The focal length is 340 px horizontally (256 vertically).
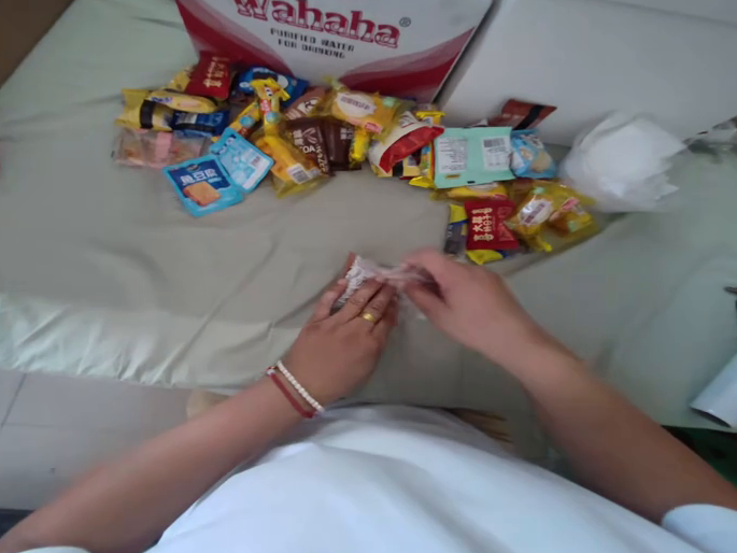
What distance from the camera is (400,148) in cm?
40.0

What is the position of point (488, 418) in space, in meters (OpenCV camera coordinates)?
(0.161, 0.253, 0.509)

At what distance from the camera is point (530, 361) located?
272mm

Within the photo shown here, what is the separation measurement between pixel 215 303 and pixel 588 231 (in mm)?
488

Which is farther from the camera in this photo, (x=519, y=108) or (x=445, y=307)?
(x=519, y=108)

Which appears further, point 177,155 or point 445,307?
point 177,155

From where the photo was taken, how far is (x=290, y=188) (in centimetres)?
40.2

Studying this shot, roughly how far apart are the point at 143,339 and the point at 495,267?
42.4 centimetres

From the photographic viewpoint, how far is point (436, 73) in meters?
0.40

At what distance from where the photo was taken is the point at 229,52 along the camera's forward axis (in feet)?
1.28

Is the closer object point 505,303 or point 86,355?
point 505,303

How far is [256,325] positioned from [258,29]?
0.46m

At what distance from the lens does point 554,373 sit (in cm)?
27.1

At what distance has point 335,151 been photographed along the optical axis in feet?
1.38

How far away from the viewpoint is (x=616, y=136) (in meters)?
0.44

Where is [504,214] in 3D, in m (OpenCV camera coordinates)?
(0.169, -0.103, 0.429)

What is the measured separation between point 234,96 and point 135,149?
0.540ft

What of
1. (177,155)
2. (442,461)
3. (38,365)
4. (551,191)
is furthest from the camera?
(551,191)

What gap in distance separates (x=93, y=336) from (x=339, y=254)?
290 mm

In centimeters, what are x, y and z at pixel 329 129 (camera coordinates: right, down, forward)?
(-5.0, -24.5, 40.4)

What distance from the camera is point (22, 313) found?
33.8 centimetres

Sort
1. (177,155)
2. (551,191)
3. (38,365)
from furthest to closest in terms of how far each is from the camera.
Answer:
(551,191)
(177,155)
(38,365)

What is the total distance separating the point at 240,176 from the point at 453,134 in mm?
282
